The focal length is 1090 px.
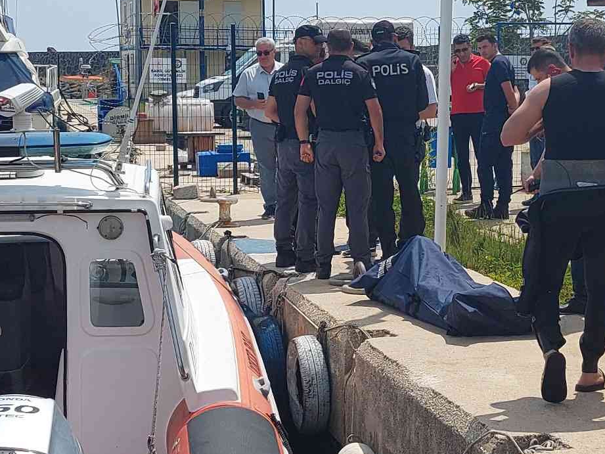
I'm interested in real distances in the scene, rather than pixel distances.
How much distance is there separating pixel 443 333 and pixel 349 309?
3.01 ft

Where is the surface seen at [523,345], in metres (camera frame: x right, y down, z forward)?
(1.28, 0.68, 6.23)

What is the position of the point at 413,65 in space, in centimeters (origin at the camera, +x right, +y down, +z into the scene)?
(85, -124, 830)

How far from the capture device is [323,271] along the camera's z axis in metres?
8.27

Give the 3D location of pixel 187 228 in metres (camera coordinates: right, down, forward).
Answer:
(-1.29, 0.02, 12.37)

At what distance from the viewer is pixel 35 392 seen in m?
5.43

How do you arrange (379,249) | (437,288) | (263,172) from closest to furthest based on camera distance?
(437,288) → (379,249) → (263,172)

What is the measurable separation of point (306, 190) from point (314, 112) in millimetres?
699

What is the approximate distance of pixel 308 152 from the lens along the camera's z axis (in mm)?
7965

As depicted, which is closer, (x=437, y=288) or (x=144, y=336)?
(x=144, y=336)

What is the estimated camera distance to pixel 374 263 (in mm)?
8506

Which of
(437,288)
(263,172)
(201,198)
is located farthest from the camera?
(201,198)

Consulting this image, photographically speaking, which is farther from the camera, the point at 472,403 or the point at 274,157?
the point at 274,157

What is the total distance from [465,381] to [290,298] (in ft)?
9.08

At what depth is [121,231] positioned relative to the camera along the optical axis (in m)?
4.81

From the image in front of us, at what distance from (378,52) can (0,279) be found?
3.97 metres

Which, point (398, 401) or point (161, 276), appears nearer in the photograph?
point (161, 276)

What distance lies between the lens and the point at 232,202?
12027 mm

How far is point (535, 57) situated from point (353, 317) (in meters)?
3.31

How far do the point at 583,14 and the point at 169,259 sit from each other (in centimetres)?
1816

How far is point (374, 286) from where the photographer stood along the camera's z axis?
7.43 meters

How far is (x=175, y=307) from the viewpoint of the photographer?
4576 mm

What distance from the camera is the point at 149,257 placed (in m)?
4.82
